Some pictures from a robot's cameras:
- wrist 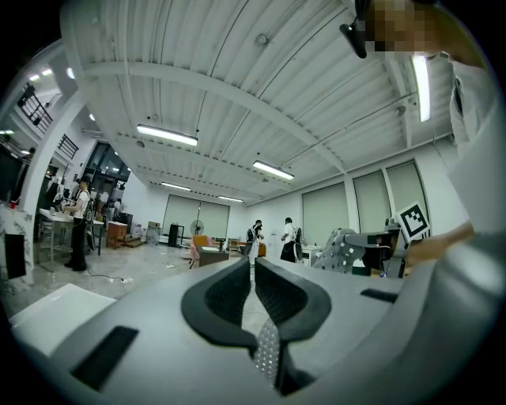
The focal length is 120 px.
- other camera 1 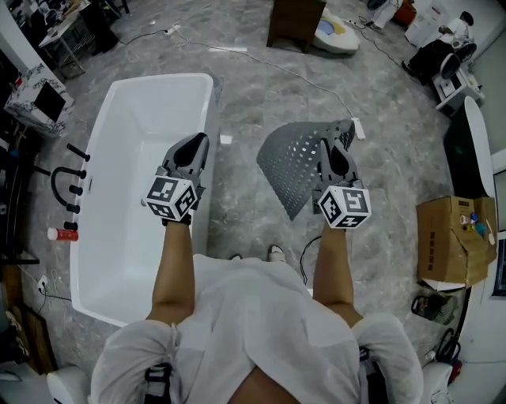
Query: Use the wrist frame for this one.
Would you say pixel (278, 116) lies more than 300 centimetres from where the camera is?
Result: No
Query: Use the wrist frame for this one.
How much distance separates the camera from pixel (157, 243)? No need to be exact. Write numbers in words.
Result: Four hundred thirty-six centimetres
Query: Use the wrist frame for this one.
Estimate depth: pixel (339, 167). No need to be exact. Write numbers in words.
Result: Two hundred forty-six centimetres
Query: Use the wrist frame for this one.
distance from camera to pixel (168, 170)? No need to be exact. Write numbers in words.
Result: Three hundred seventy centimetres
